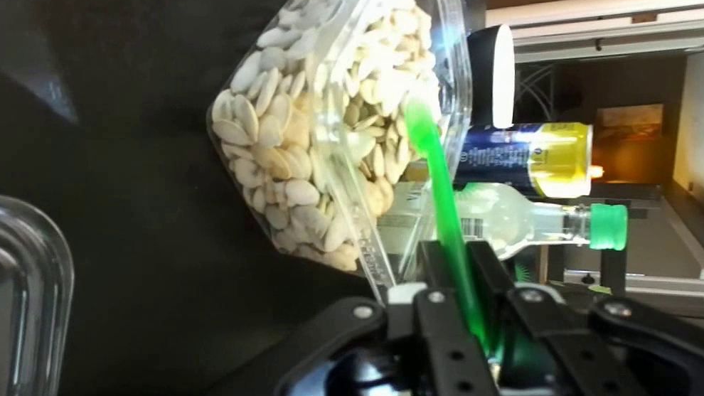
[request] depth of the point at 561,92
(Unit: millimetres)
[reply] 6272
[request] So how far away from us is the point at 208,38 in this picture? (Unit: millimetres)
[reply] 219
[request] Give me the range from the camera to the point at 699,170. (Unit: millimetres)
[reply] 5325
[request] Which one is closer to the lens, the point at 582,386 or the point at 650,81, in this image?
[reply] point at 582,386
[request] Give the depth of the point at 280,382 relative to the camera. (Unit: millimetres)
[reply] 95
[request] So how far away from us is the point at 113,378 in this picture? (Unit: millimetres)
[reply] 178
